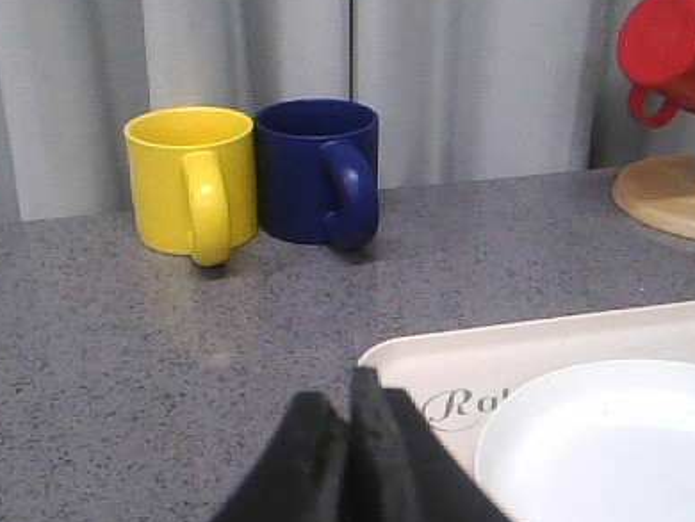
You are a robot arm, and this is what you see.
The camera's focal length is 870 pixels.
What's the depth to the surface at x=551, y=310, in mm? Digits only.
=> 533
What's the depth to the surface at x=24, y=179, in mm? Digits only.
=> 653
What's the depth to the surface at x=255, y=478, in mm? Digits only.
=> 94
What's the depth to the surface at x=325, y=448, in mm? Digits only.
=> 102
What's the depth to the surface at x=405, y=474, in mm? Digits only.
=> 93
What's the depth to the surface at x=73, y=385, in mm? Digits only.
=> 473
